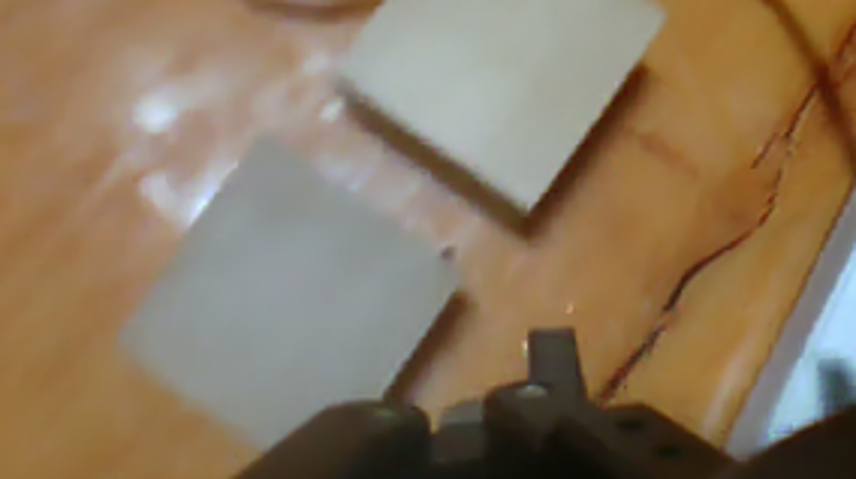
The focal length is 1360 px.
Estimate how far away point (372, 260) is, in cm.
25.7
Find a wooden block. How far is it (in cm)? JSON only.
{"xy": [302, 293], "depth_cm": 25.5}
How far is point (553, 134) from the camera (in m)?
0.267
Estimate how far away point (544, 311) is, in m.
0.307
